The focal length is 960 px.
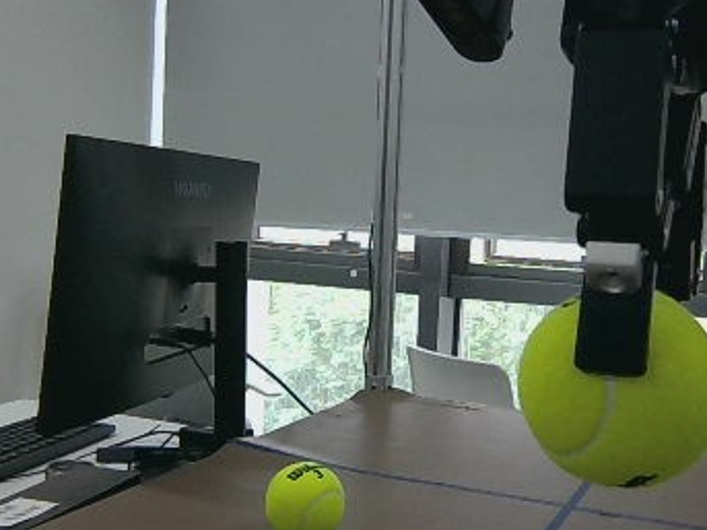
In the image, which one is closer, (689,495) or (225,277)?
(689,495)

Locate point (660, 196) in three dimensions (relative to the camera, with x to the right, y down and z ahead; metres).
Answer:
(0.088, -0.020, 0.269)

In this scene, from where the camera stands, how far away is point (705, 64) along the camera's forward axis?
333mm

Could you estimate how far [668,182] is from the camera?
0.292 meters

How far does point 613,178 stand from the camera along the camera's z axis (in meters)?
0.268

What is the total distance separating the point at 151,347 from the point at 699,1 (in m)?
0.964

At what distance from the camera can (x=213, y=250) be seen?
4.346 feet

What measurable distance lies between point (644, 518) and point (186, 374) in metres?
0.629

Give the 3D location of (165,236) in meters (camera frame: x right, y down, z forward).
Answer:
(-0.227, -0.035, 1.185)

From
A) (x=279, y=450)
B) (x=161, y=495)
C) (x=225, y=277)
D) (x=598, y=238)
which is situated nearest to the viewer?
(x=598, y=238)

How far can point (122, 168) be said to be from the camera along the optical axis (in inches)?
42.21

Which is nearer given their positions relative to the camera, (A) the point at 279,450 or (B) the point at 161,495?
(B) the point at 161,495

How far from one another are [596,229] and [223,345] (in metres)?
0.978

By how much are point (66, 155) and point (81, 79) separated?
164.5 centimetres

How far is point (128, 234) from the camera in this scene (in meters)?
1.097

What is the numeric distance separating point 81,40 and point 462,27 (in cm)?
230.8

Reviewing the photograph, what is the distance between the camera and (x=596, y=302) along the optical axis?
11.27 inches

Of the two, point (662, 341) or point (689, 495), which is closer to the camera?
point (662, 341)

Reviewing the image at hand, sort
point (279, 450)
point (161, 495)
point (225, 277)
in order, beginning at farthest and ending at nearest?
point (225, 277) → point (279, 450) → point (161, 495)

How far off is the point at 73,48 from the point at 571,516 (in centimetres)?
200.0

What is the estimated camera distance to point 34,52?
2377mm

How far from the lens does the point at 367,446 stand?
1141mm

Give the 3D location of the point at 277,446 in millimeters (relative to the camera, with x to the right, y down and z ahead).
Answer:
(-88, 211, 1125)
